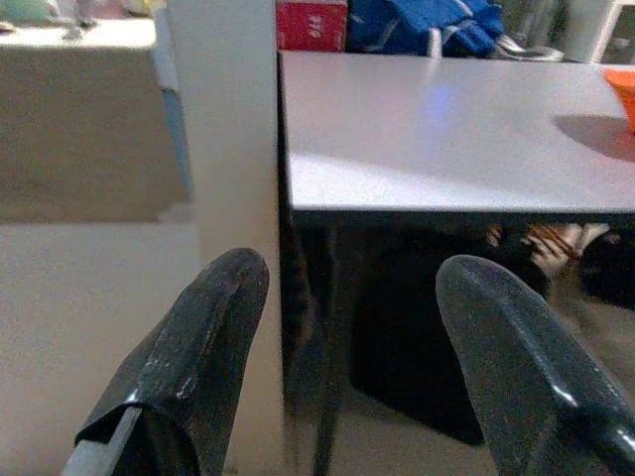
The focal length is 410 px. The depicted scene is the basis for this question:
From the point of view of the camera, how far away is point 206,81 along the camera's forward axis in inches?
14.07

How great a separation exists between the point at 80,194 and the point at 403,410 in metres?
0.798

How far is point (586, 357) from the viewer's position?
0.063 m

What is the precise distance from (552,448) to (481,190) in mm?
299

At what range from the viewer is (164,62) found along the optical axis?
1.124 feet

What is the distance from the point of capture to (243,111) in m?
0.378

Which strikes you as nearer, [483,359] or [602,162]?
[483,359]

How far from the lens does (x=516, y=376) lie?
6.8 centimetres

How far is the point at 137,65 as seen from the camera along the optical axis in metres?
0.339

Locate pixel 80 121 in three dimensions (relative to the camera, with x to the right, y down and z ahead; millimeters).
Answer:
(-213, -103, 356)

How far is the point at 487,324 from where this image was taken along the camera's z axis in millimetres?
79

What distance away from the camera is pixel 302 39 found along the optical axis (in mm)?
880

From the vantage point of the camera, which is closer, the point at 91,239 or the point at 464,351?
the point at 464,351

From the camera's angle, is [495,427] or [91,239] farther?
[91,239]

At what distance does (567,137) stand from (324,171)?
0.302 m

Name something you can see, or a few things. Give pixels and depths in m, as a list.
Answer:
- red box [311, 25]: 0.868 m
- white post [223, 149]: 0.396 m
- blue bag [421, 25]: 0.854 m

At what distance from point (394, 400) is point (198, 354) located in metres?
0.954

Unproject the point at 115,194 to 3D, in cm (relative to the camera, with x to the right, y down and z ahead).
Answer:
(-20.7, -4.4, 40.7)
